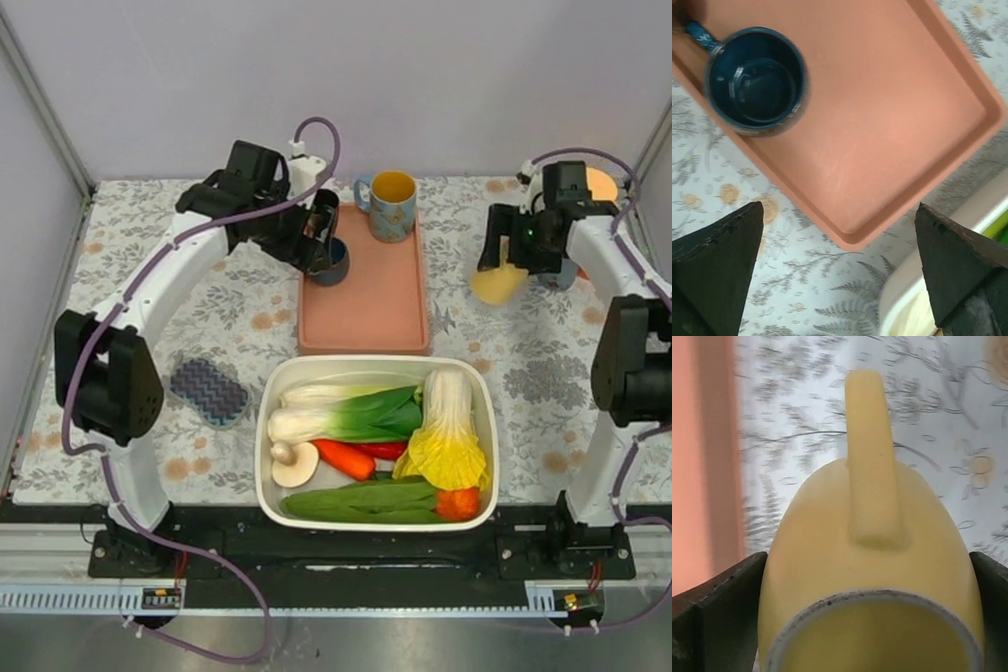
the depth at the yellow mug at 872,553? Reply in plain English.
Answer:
0.091 meters, roughly.
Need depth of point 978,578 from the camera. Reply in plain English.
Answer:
It's about 0.126 meters away.
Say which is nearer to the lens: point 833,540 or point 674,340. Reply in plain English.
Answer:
Point 833,540.
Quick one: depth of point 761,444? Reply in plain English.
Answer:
Close to 0.261 meters.
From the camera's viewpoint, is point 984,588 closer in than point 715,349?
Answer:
yes
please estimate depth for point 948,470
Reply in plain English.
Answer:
0.223 meters or so.
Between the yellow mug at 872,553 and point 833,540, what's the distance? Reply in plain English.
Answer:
Looks like 0.012 meters.
